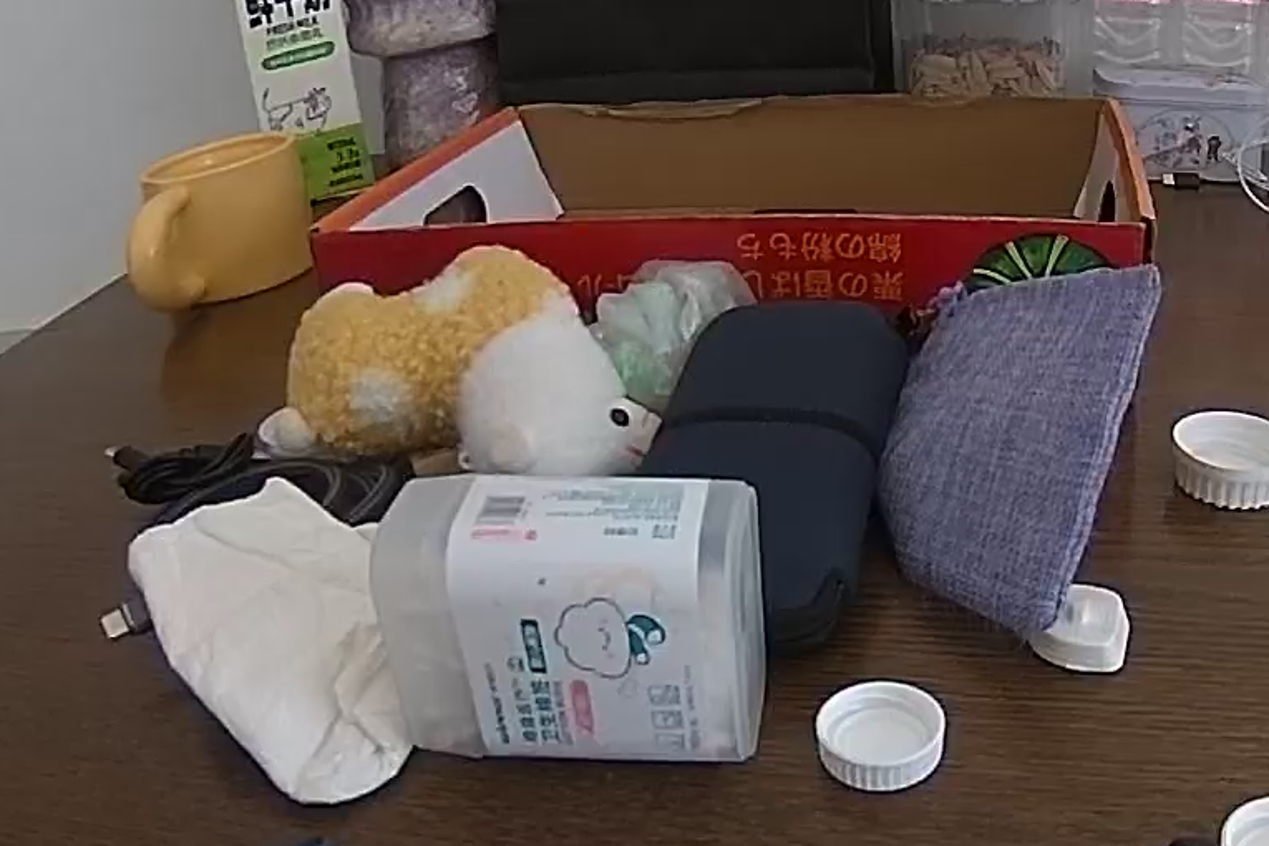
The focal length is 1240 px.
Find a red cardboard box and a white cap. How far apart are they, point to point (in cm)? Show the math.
Red cardboard box: at (863, 155), depth: about 63.2 cm
White cap: at (881, 732), depth: about 29.1 cm
Gap in the image plane: about 25.7 cm
Depth gap = 63.2 - 29.1 = 34.1 cm
Total distance = sqrt(gap in the image plane^2 + depth gap^2) = sqrt(25.7^2 + 34.1^2) = 42.7 cm
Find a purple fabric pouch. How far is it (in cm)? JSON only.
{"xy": [1019, 387], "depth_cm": 32.7}
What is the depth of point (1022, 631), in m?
0.31
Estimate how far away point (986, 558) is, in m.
0.32
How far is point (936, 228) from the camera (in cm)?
41.9
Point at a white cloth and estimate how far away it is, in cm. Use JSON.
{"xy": [254, 589], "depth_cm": 32.8}
